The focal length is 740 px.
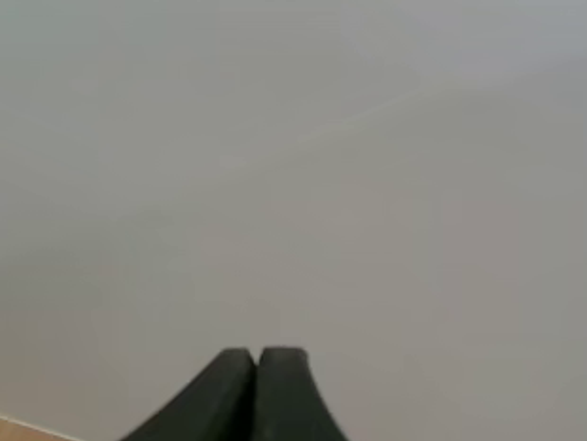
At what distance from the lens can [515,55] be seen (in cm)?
28.7

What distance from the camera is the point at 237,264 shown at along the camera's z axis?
1.277 ft

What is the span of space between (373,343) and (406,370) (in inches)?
0.96

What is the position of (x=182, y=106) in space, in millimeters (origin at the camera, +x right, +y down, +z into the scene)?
(-51, -53, 342)

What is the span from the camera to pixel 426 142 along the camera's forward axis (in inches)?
12.60

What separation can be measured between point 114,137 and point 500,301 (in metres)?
0.21

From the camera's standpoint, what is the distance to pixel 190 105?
0.34 m

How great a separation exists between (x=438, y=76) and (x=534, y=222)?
8.3cm

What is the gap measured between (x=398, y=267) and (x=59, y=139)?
0.18m

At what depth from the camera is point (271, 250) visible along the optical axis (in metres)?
0.38

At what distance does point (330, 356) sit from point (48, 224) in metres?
0.17

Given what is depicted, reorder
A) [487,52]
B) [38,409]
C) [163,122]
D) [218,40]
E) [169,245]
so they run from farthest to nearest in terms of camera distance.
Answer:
[38,409]
[169,245]
[163,122]
[218,40]
[487,52]

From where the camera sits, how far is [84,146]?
0.37 m

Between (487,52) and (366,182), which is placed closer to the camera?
(487,52)

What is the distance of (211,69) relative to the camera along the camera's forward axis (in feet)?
1.07

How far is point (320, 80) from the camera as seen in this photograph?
316 millimetres

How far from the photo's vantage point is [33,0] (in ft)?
1.08

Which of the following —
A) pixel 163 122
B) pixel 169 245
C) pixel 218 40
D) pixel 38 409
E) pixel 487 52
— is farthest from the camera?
pixel 38 409

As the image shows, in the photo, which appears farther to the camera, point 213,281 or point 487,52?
point 213,281

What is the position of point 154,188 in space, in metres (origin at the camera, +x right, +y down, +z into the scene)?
(-0.069, -0.017, 0.374)

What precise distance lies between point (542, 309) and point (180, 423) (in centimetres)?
29.9

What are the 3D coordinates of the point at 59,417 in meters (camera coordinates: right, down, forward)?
(-0.155, 0.131, 0.509)

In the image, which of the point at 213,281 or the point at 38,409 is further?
the point at 38,409
